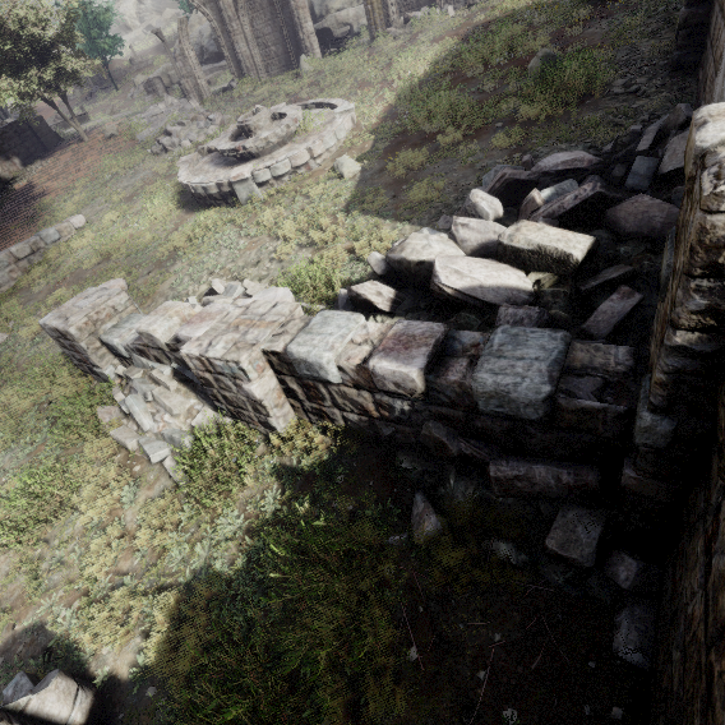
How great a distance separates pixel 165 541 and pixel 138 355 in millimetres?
3599

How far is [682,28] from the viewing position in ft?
25.8

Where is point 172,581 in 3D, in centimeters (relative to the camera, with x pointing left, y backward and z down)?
(241, -510, 278)

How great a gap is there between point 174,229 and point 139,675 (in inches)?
471

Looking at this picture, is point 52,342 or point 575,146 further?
point 52,342

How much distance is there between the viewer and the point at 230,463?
5.93 meters

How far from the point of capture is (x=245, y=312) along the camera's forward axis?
590 centimetres

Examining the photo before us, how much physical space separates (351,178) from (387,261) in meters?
5.30

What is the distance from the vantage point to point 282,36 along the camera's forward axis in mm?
21669

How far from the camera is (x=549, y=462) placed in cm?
398

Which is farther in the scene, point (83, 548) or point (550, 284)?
point (83, 548)

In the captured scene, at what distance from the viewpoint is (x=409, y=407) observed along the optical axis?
4.53 metres

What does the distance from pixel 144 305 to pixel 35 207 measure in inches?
646

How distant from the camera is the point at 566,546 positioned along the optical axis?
3733 millimetres

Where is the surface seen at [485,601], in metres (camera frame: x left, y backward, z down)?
(-1.16, -3.91, 2.27)

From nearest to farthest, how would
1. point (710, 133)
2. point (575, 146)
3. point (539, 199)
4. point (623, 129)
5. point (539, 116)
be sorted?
point (710, 133) < point (539, 199) < point (623, 129) < point (575, 146) < point (539, 116)

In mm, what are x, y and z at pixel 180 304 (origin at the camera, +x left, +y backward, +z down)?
(3071, -6774, -973)

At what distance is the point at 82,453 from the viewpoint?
7.08 m

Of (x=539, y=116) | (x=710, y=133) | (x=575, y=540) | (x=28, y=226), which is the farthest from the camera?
(x=28, y=226)

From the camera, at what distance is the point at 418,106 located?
11.7 m

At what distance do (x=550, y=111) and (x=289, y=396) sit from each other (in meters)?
8.30

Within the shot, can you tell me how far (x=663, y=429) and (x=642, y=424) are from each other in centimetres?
11

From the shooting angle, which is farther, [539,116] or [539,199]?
[539,116]
